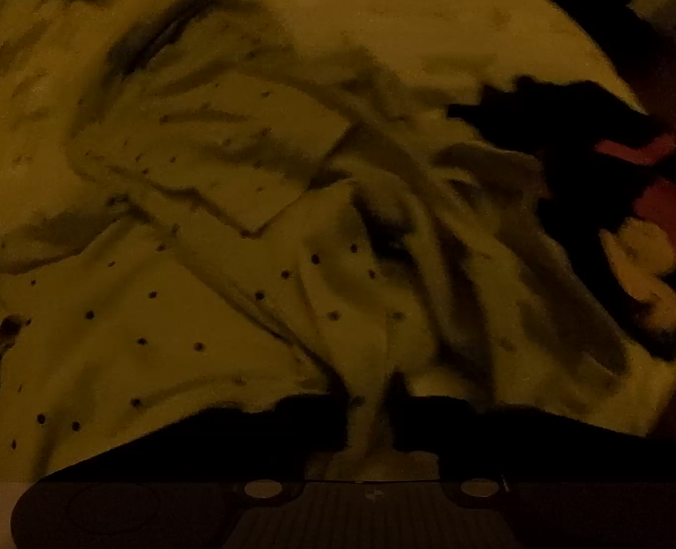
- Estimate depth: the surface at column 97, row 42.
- 8 inches
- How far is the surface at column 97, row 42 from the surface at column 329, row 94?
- 8 inches
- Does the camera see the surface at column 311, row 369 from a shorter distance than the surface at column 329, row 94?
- yep
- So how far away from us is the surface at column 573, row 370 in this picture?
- 5 inches
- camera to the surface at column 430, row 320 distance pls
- 6 inches
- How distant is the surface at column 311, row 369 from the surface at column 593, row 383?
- 5 inches
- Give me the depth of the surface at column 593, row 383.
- 5 inches
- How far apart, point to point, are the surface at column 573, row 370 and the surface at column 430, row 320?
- 3 inches
